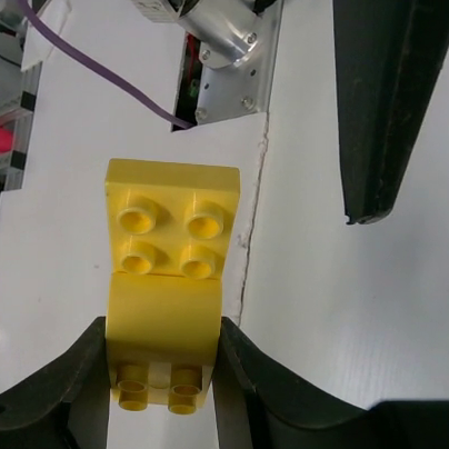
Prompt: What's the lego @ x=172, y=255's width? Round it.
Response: 3 cm, roughly.

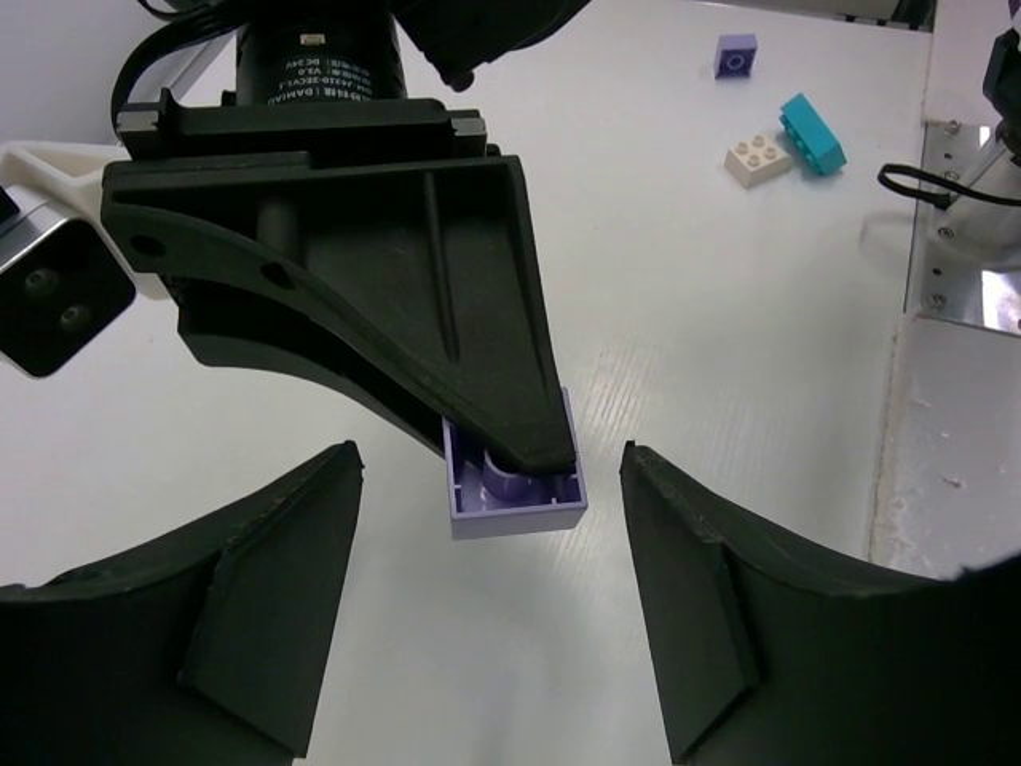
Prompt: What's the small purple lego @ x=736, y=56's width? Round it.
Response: 4 cm, roughly.

